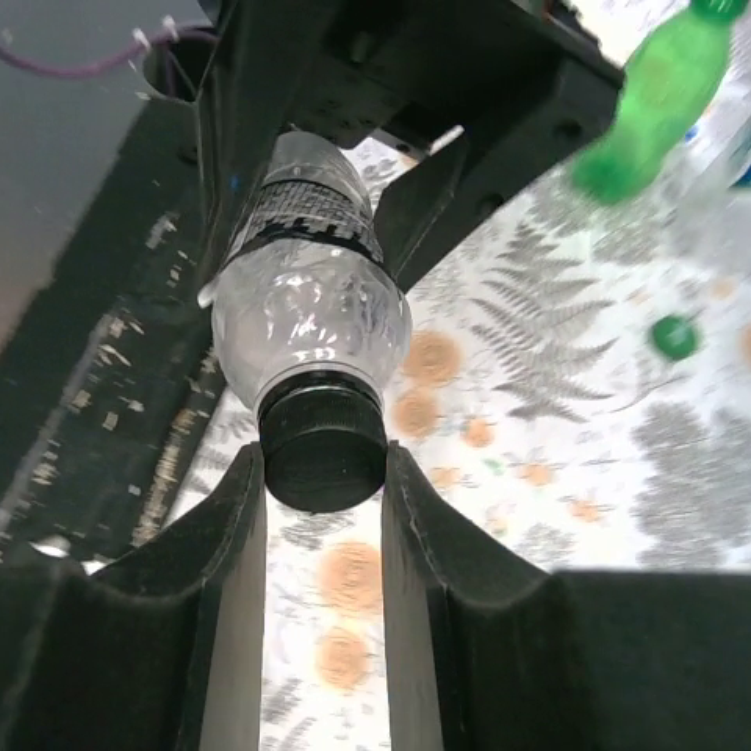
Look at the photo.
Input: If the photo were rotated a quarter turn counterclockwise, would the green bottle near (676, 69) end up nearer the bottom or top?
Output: Top
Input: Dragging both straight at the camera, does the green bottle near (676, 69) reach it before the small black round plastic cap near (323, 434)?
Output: No
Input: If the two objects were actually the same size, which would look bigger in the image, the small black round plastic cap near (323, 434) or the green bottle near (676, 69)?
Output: The small black round plastic cap
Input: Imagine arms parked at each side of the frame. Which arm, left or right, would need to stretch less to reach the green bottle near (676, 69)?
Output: Right
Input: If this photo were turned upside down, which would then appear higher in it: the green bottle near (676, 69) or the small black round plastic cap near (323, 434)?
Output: The small black round plastic cap
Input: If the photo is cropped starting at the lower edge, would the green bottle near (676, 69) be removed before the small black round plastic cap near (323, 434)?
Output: No
